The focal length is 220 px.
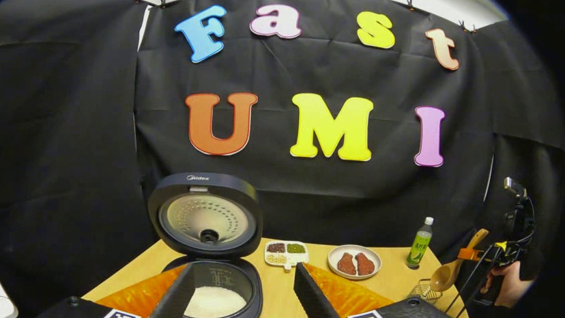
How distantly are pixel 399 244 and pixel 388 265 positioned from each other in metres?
0.346

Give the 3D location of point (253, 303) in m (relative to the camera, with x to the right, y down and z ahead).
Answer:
(-0.042, 0.287, 0.302)

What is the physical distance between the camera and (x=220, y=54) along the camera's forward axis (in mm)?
814

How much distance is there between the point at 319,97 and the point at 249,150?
1.216ft

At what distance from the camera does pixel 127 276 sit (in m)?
0.419

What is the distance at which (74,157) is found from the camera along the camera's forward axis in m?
0.548

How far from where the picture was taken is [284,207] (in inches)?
33.96

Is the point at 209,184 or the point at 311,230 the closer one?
the point at 209,184

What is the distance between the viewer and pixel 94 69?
0.570 meters

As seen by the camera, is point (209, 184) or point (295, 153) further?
point (295, 153)

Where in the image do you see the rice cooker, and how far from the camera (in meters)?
[213, 309], 0.338 meters

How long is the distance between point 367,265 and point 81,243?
1.108 meters

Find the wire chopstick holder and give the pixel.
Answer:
[422, 291]

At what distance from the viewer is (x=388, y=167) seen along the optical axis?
0.833m

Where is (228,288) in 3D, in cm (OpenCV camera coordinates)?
(-11.8, 34.6, 41.4)

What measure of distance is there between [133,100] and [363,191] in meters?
1.108

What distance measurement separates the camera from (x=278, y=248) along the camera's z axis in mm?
684

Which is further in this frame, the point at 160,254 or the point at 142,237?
the point at 142,237

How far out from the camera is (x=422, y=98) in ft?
2.625
